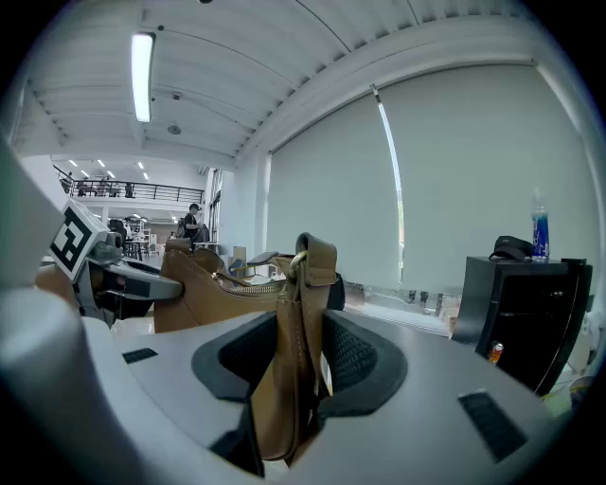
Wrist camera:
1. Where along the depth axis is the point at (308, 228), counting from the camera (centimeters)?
154.5 centimeters from the camera.
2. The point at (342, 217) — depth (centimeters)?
126.0 centimeters, roughly.
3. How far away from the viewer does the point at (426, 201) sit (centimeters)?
77.1 centimeters, roughly.
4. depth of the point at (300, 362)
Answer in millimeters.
Looks like 88 millimeters.
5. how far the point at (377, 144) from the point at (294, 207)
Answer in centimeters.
approx 109.2 centimeters
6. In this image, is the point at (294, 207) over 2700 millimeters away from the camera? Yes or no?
No
